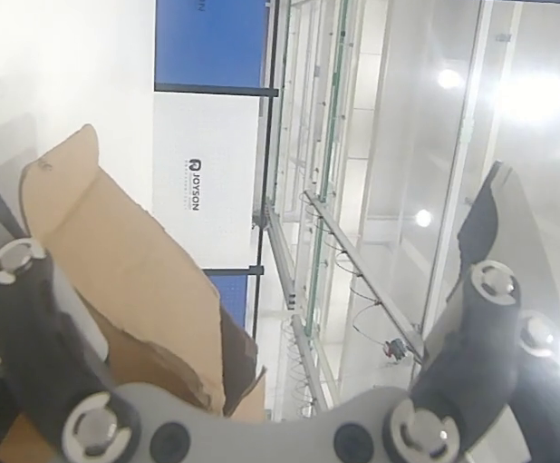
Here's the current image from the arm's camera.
Q1. depth check: point (126, 82) vs point (224, 123), which is farther
Reply in plain English.
A1. Point (224, 123) is more distant.

Q2. depth check: point (318, 250) vs point (267, 3), which is farther
Reply in plain English.
A2. Point (318, 250) is more distant.

Q3. depth check: point (38, 369) vs point (400, 178), which is farther
Reply in plain English.
A3. Point (400, 178) is more distant.

Q4. Estimate depth: point (34, 136). Reply in plain English.
A4. 0.17 m.

